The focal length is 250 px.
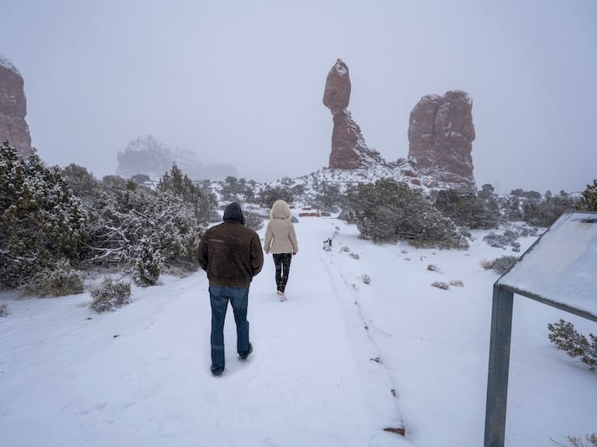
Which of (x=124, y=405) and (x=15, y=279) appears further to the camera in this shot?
(x=15, y=279)

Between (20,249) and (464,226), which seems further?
(464,226)

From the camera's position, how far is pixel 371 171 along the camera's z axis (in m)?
47.4

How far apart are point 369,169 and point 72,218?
47.2m

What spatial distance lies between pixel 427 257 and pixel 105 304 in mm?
11181

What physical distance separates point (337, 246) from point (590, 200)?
8.10 metres

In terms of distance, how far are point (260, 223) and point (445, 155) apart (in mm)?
51068

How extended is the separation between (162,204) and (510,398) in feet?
33.0

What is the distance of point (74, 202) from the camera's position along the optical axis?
21.3 feet

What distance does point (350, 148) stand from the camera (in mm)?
50063

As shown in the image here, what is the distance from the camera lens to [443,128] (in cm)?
5367

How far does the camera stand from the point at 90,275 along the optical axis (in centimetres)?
658

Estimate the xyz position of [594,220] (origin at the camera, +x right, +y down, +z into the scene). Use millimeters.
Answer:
(1789, -21, 1600)

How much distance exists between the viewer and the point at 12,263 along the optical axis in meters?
5.26

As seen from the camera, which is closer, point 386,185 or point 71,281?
point 71,281

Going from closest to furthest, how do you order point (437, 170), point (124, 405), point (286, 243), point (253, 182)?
1. point (124, 405)
2. point (286, 243)
3. point (253, 182)
4. point (437, 170)

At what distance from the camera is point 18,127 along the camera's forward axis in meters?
40.1

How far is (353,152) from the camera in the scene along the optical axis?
163ft

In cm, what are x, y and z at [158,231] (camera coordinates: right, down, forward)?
(-445, 26, 783)

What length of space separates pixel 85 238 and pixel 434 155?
60092mm

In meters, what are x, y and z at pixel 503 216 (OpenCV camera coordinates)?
(14.87, -0.49, 18.98)

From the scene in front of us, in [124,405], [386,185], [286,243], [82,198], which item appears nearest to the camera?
[124,405]

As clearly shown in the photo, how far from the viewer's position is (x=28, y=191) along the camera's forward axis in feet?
17.3
